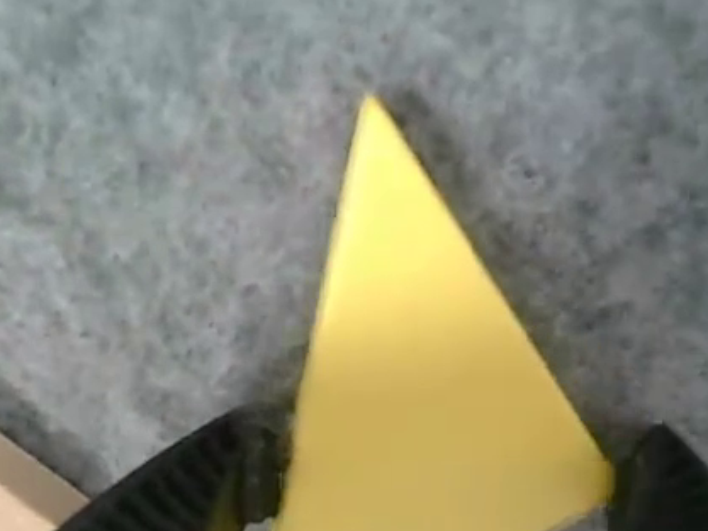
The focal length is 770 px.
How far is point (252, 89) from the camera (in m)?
0.099
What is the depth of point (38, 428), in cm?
11.8
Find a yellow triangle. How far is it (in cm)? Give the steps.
Pixel: (442, 452)
Edges: (298, 394), (601, 458)
Apparent span = √((601 − 298)² + (458 − 394)²) = 310 px
Actual span ≈ 4.5 cm
Depth = focal length × actual span / apparent span = 770 × 4.5 / 310 = 11.2 cm
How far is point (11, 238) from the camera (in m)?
0.107
